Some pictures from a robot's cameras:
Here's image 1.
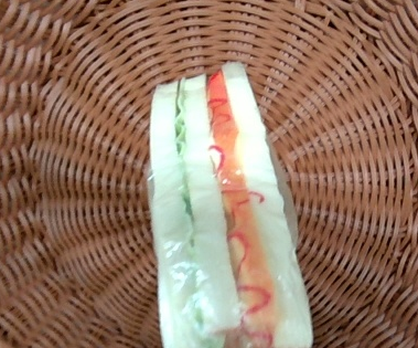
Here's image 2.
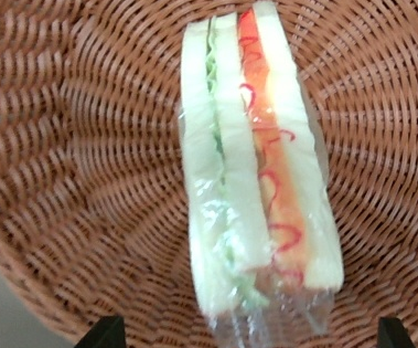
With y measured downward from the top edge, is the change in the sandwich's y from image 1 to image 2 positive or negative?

negative

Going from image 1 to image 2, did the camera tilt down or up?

down

